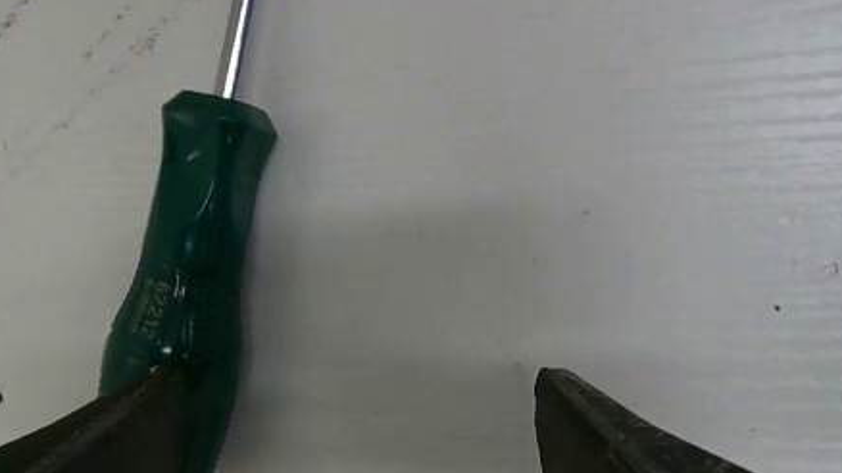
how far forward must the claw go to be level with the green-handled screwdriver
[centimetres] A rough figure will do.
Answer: roughly 2 centimeters
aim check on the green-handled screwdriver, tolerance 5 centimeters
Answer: yes
